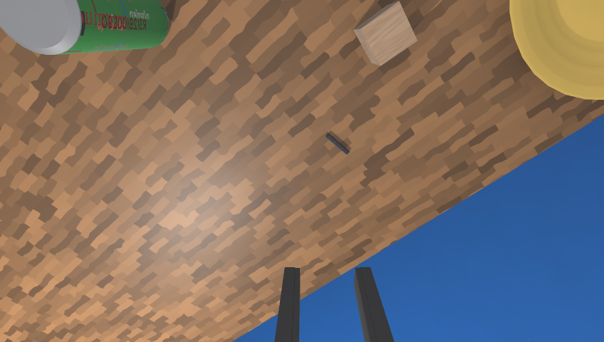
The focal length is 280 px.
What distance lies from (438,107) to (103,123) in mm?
391

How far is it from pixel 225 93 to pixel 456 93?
262mm

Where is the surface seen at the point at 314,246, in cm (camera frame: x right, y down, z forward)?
(1.8, 11.1, 41.0)

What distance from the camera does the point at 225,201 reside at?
0.376 m

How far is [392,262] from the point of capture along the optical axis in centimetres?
73.4

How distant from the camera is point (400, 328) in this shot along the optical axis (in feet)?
1.951

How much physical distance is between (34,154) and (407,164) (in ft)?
1.519

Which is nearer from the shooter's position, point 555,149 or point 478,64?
point 478,64

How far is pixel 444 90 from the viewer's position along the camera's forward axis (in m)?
0.315

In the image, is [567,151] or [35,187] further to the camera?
[567,151]

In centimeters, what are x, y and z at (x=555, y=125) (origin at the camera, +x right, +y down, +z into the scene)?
(30.2, -5.5, 33.4)

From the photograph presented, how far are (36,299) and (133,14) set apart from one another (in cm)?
50.1

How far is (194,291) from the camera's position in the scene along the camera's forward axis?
447 mm

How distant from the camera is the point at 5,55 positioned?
0.297 metres

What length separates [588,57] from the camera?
0.962 ft

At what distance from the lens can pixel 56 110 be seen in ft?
1.057

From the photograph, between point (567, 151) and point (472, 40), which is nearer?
point (472, 40)
